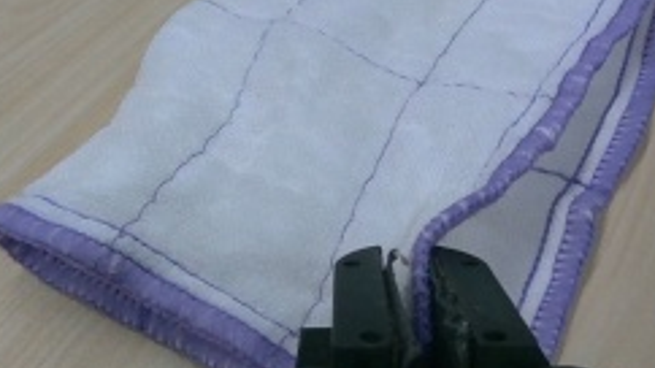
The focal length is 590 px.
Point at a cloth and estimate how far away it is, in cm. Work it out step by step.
Pixel: (328, 120)
Opposite edges: (69, 156), (631, 156)
Size in the image = 631 − 69 = 562 px
True size ≈ 13.4 cm
Distance = focal length × true size ÷ size in the image = 590 × 13.4 ÷ 562 = 14.1 cm
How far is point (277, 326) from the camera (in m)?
0.10
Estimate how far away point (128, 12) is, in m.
0.20
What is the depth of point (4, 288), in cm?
14.2
